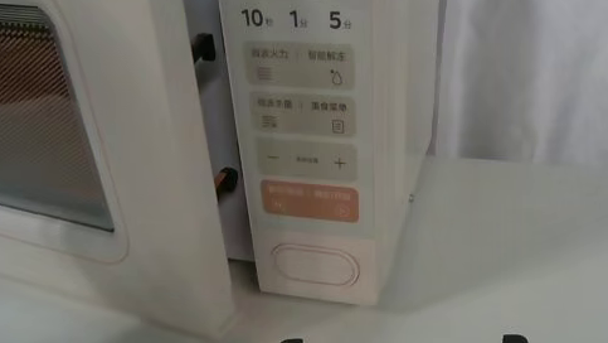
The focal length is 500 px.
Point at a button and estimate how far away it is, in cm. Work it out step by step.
Position in the image: (300, 262)
Edge pixels: (275, 260), (359, 270)
Size in pixels = √((359 − 275)² + (270 − 260)²) = 85 px
Real size ≈ 5.5 cm
Distance = focal length × real size ÷ size in pixels = 500 × 5.5 ÷ 85 = 32.4 cm
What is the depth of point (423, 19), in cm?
37.9
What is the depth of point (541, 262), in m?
0.387
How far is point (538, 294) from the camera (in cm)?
35.6
